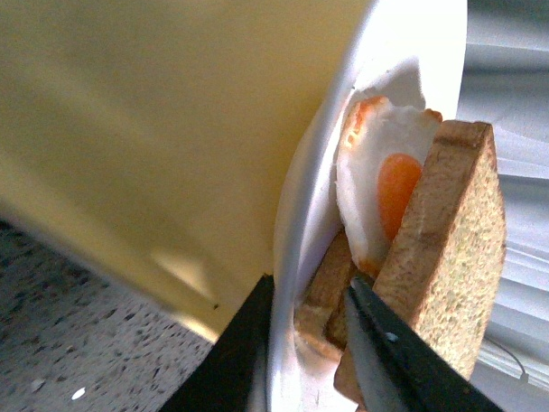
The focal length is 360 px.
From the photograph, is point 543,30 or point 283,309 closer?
point 283,309

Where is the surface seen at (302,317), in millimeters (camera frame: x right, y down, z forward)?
(9, 38, 123)

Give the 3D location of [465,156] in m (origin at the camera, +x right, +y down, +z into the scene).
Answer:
(0.068, -0.017, 0.127)

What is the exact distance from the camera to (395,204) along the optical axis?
0.438 feet

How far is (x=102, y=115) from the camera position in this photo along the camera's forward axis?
78mm

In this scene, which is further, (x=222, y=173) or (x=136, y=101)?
(x=222, y=173)

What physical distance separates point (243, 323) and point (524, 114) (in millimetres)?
366

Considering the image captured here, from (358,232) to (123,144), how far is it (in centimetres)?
8.0

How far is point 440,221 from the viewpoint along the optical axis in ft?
0.396

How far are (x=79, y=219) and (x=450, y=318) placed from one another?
130 millimetres

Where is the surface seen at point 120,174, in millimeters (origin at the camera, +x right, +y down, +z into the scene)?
(-36, -7, 84)

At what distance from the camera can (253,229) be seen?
0.402 feet

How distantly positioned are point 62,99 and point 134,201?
2.7cm

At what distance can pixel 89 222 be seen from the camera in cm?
7.9

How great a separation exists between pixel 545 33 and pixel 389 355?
1.006ft

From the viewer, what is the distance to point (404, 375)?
0.066 metres

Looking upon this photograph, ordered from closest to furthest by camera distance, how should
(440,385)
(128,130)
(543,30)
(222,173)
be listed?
(440,385), (128,130), (222,173), (543,30)

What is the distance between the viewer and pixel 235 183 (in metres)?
0.115

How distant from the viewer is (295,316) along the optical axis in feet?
0.406

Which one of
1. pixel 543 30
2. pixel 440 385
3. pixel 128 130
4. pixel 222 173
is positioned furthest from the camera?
pixel 543 30

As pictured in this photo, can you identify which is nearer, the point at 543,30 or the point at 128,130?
the point at 128,130

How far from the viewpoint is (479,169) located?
0.127 m

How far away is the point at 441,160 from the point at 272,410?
10.0 centimetres
